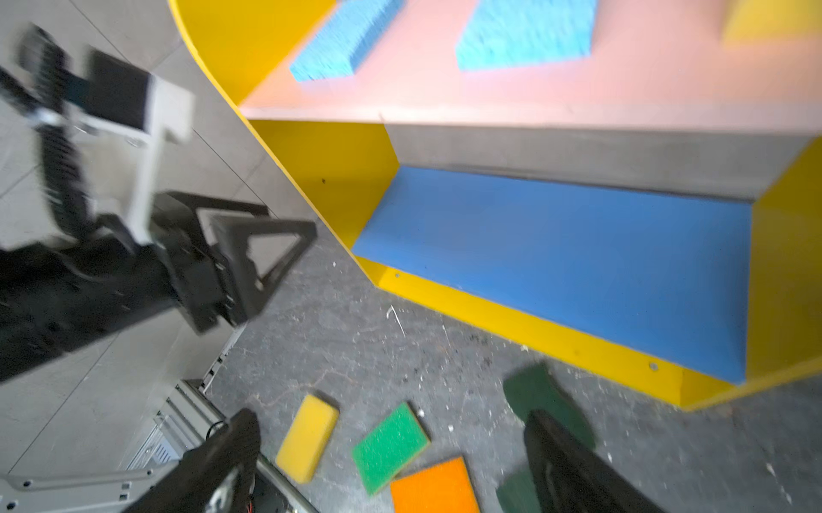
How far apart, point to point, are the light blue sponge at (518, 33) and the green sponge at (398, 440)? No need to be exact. approximately 49 centimeters
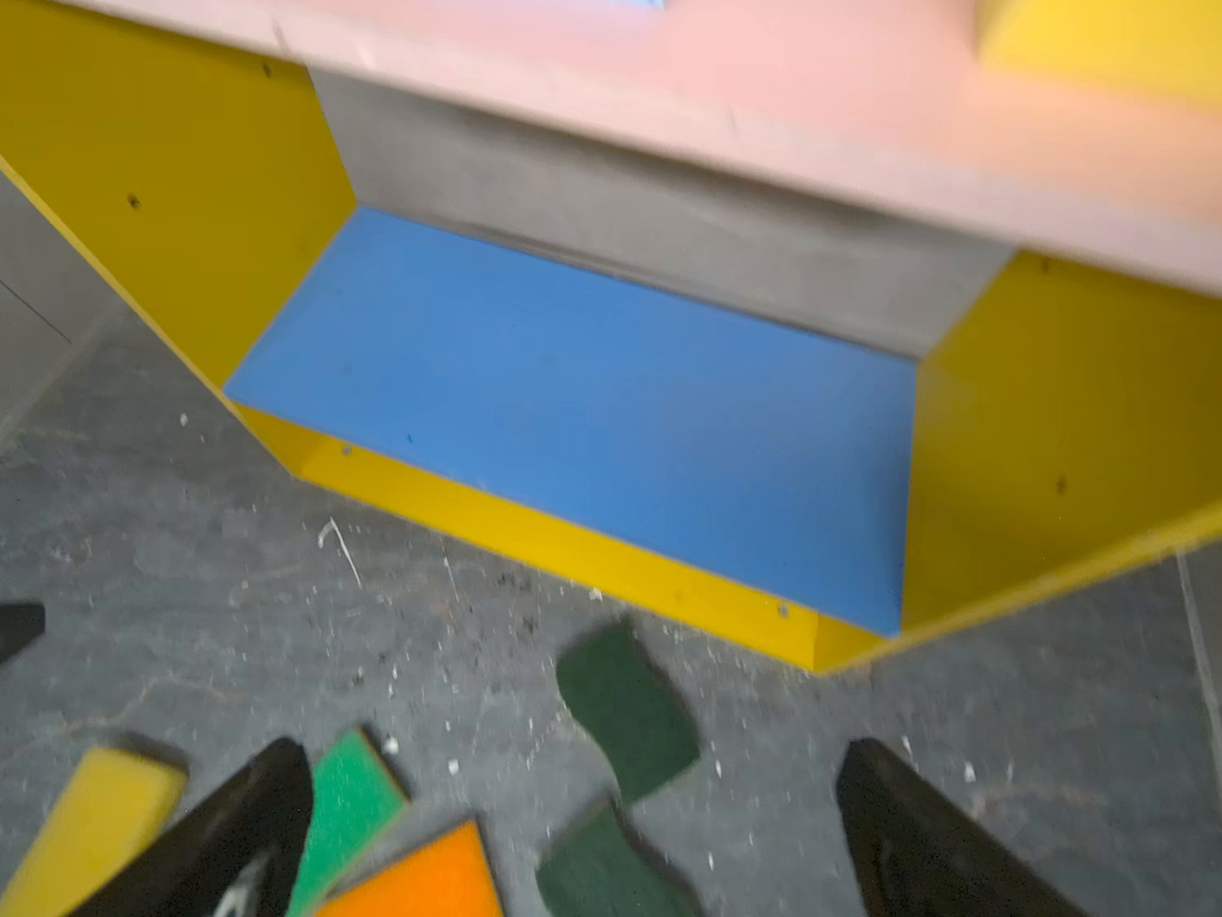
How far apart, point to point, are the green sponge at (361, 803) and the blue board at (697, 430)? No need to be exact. approximately 35 centimeters
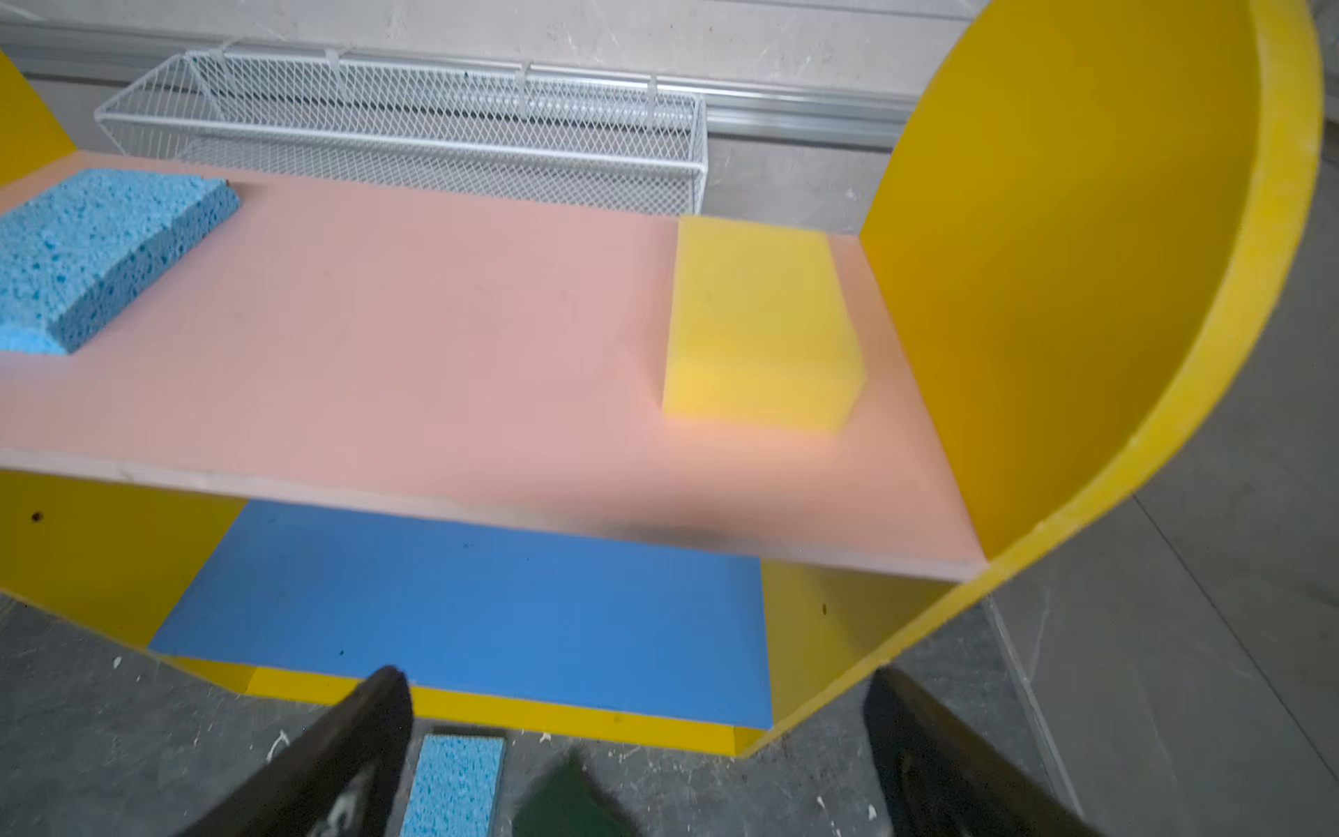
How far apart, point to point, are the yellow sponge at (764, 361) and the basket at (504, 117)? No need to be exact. approximately 36 centimeters
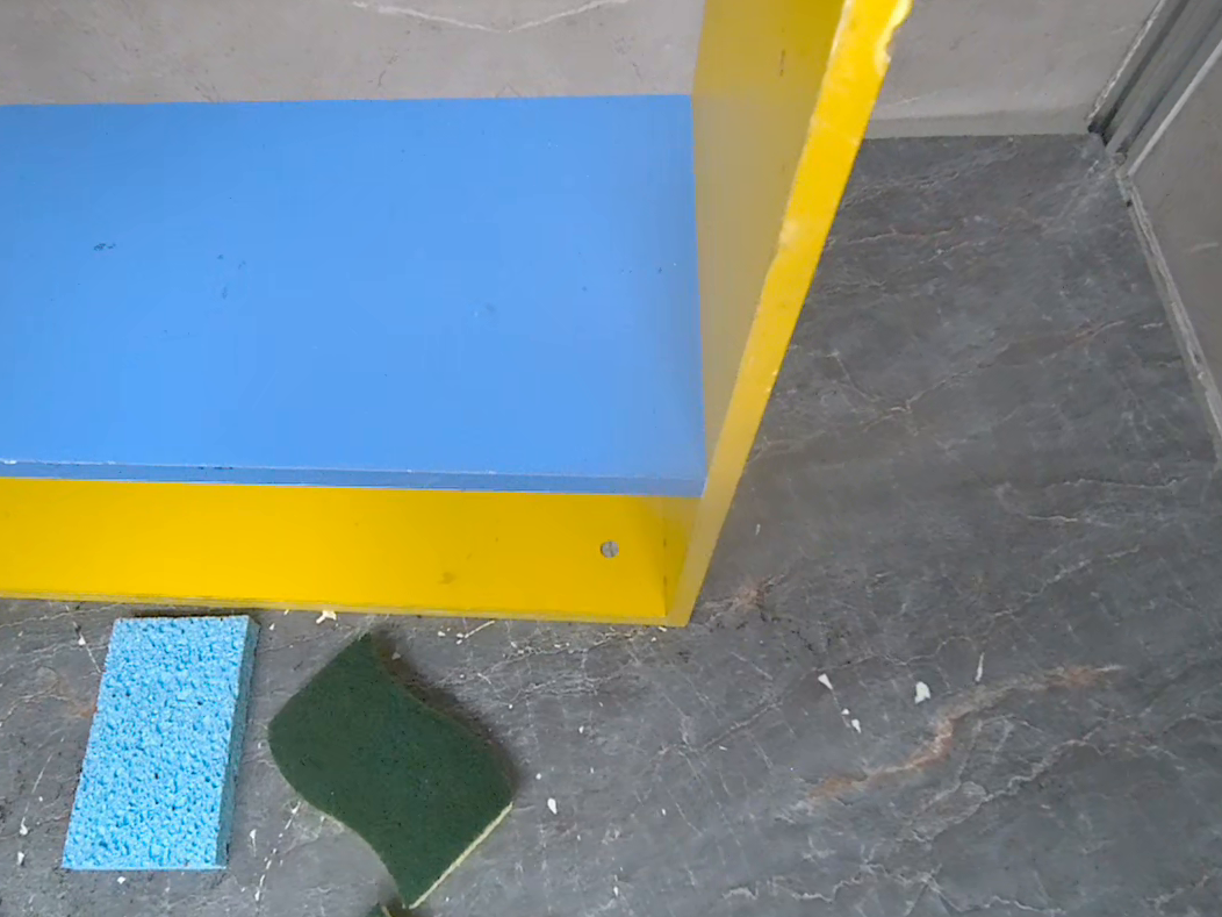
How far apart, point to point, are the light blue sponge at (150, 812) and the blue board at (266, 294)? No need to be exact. approximately 24 centimeters
